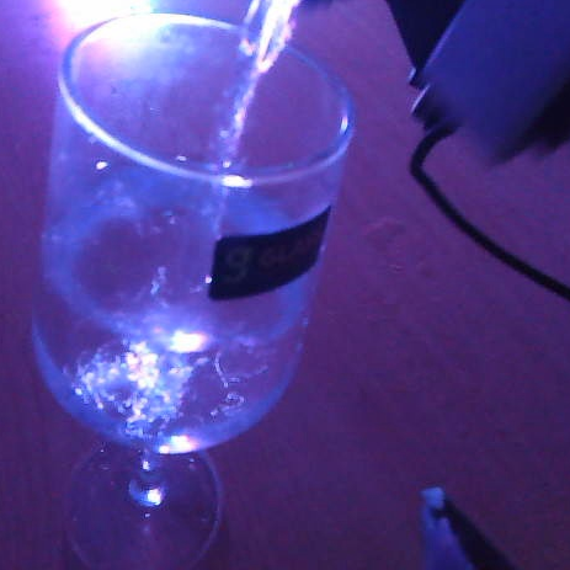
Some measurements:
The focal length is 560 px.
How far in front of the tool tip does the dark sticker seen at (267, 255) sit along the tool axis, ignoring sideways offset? 2.8 cm.
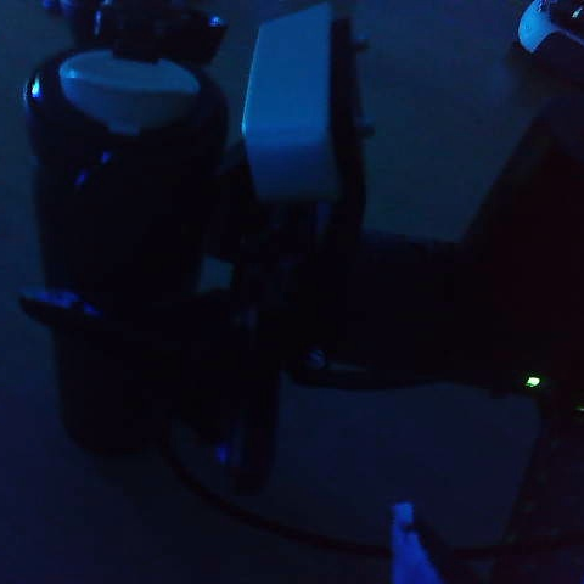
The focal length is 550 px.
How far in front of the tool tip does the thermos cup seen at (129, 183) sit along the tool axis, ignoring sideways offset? 9.7 cm.
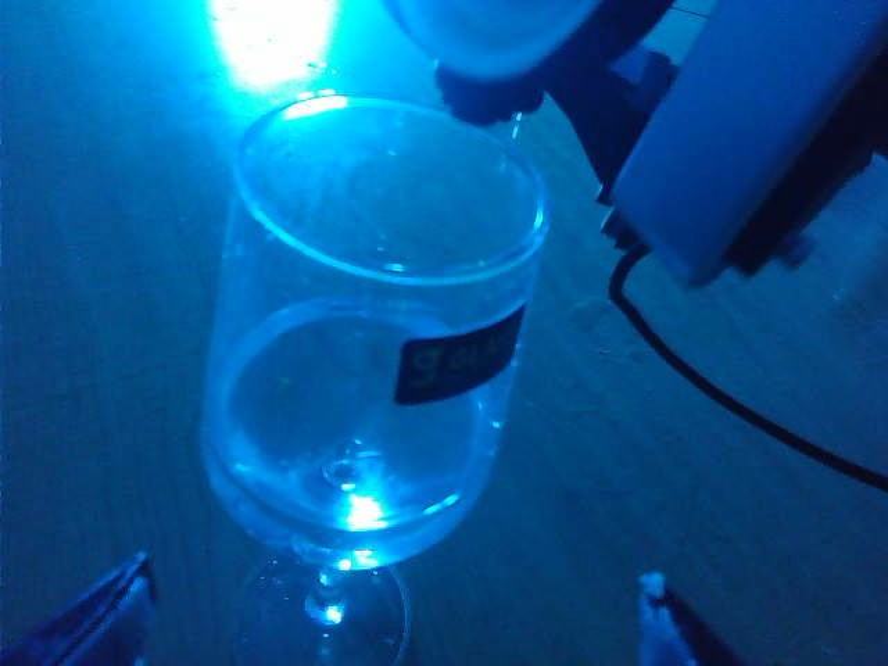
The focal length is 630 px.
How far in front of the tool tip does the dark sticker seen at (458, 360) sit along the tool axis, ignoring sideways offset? 2.8 cm.
